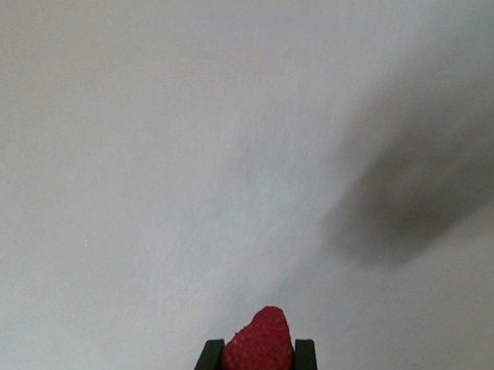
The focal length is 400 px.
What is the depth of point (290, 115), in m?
0.178
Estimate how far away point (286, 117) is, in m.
0.179
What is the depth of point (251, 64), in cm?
17.4
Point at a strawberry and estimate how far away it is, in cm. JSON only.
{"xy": [257, 359], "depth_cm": 14.2}
